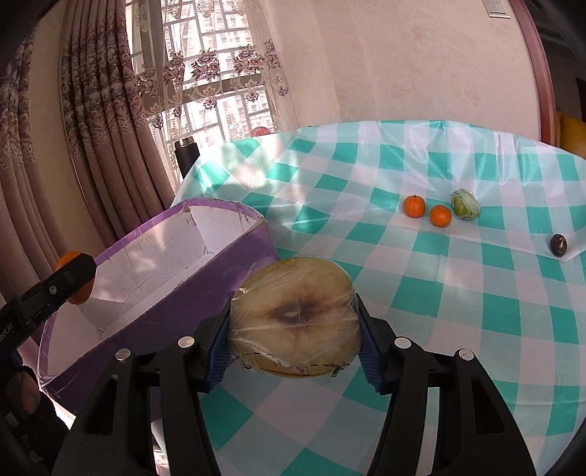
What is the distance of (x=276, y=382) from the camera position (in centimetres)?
18.8

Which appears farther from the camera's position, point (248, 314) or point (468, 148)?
point (468, 148)

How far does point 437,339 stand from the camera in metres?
0.18

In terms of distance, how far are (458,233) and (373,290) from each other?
0.20 meters

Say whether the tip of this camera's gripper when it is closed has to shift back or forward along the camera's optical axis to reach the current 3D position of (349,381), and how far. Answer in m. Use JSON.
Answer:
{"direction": "forward", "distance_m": 0.043}

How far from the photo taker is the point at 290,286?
0.10 meters

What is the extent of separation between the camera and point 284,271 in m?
0.11

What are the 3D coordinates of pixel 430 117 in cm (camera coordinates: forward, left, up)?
(69.9, -55.5, 51.3)

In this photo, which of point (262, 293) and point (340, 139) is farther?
point (340, 139)

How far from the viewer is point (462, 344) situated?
16.1cm

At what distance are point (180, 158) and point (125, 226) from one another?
45.7 cm

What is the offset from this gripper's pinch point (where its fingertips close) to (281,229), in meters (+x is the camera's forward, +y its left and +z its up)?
(0.306, 0.027, 0.061)

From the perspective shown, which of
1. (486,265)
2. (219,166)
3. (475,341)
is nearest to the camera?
(475,341)

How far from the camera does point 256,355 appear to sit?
81 millimetres

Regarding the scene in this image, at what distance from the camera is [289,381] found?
0.610 ft

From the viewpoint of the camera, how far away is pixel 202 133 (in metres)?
1.04

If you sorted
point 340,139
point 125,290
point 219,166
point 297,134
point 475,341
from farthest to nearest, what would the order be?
point 297,134 → point 340,139 → point 219,166 → point 125,290 → point 475,341

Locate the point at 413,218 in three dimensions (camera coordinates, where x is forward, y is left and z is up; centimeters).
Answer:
(37.6, -21.9, 4.5)

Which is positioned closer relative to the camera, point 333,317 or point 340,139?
point 333,317

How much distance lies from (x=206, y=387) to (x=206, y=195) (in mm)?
400

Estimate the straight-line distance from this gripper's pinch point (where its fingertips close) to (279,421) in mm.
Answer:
123

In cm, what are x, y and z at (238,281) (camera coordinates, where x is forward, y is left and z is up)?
(19.3, 5.0, -3.4)

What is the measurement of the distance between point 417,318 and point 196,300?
0.715 ft

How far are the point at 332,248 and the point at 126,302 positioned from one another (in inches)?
15.29

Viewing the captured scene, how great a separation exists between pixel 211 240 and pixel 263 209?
11.4 cm

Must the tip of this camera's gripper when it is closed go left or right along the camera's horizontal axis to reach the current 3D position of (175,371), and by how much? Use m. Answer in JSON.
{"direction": "left", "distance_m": 0.041}

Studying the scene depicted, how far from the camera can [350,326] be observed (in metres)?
0.09
